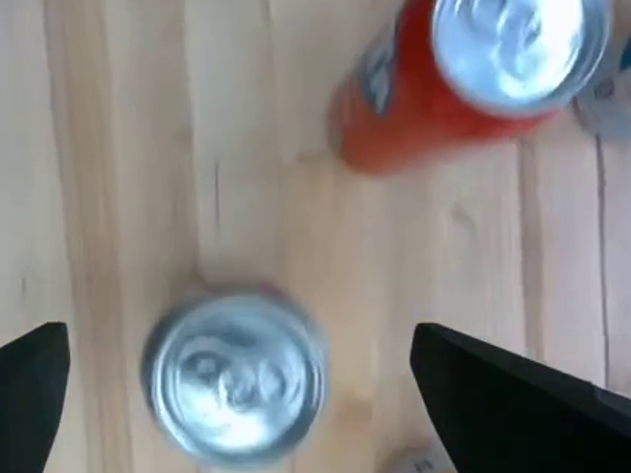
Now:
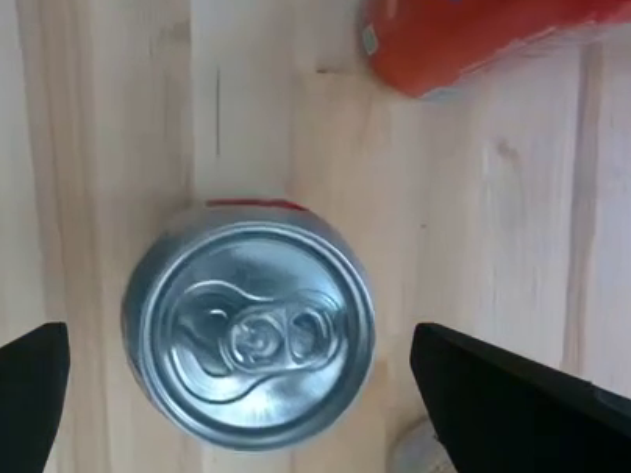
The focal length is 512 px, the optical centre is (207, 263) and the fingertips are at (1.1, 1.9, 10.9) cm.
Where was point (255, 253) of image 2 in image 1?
[238, 320]
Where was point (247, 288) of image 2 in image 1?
[232, 346]
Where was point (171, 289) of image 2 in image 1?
[177, 348]
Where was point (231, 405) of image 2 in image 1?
[223, 433]
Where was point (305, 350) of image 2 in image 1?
[274, 391]
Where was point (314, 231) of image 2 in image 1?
[280, 305]
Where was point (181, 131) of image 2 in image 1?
[187, 214]
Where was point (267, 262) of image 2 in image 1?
[246, 327]
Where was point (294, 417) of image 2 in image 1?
[270, 442]
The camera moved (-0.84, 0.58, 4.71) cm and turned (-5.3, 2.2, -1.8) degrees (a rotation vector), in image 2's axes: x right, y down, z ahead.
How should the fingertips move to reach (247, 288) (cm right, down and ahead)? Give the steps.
Same point in image 1: (232, 346)
Lens distortion: small
Without the rotation = (232, 346) rotated by (5.3, -2.2, 1.8) degrees = (210, 298)
Parallax in x = 210 − 247 = -37 px
Pixels from centre = 210 − 207 = 3 px
Depth = (focal length × move right − pixels from centre × move ahead) ÷ parallax = (512 × (-0.84) − 3 × 4.71) ÷ (-37) = (-430.08 − 14.13) ÷ (-37) = -444.21 ÷ (-37) = 12.0 cm
Right of the camera = (x − centre x) × depth ÷ focal length = (247 − 207) × 12.0 ÷ 512 = 0.9 cm
Down from the camera = (y − centre y) × depth ÷ focal length = (288 − 263) × 12.0 ÷ 512 = 0.6 cm
From the fingertips = (right, down, depth) − fingertips = (0.9, 0.6, 12.0) − (1.1, 1.9, 10.9) = (-0.2, -1.3, 1.1) cm
Would closing now pinch that exact spot? maybe
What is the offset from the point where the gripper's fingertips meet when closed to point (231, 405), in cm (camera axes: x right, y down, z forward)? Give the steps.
Same point in image 1: (223, 433)
Lens distortion: small
Without the rotation = (223, 433) rotated by (5.3, -2.2, 1.8) degrees = (199, 382)
Parallax in x = 199 − 231 = -32 px
Pixels from centre = 199 − 207 = -8 px
Depth = (focal length × move right − pixels from centre × move ahead) ÷ parallax = (512 × (-0.84) − (-8) × 4.71) ÷ (-32) = (-430.08 − (-37.68)) ÷ (-32) = -392.4 ÷ (-32) = 12.3 cm
Right of the camera = (x − centre x) × depth ÷ focal length = (231 − 207) × 12.3 ÷ 512 = 0.6 cm
Down from the camera = (y − centre y) × depth ÷ focal length = (405 − 263) × 12.3 ÷ 512 = 3.4 cm
From the fingertips = (right, down, depth) − fingertips = (0.6, 3.4, 12.3) − (1.1, 1.9, 10.9) = (-0.5, 1.5, 1.4) cm
Would closing now pinch that exact spot? no
